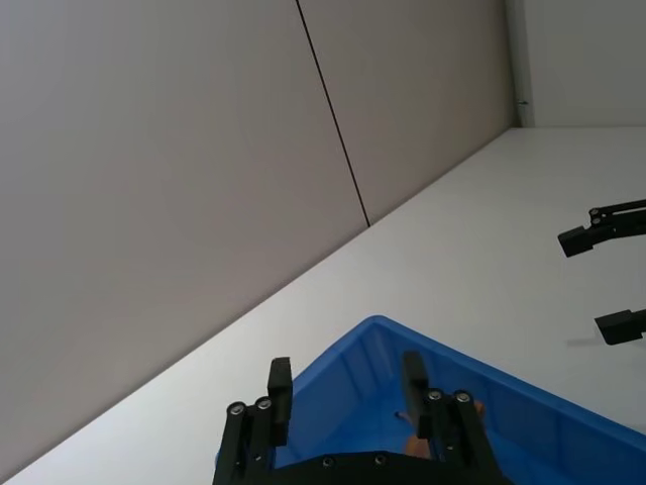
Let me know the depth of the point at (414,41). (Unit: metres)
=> Around 0.641 metres
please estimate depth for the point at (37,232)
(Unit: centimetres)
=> Around 40.4 centimetres
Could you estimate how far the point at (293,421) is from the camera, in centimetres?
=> Around 31.7 centimetres
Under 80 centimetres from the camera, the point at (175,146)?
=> Yes
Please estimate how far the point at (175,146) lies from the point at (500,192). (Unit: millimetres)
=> Around 484 millimetres
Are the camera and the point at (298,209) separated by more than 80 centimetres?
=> No
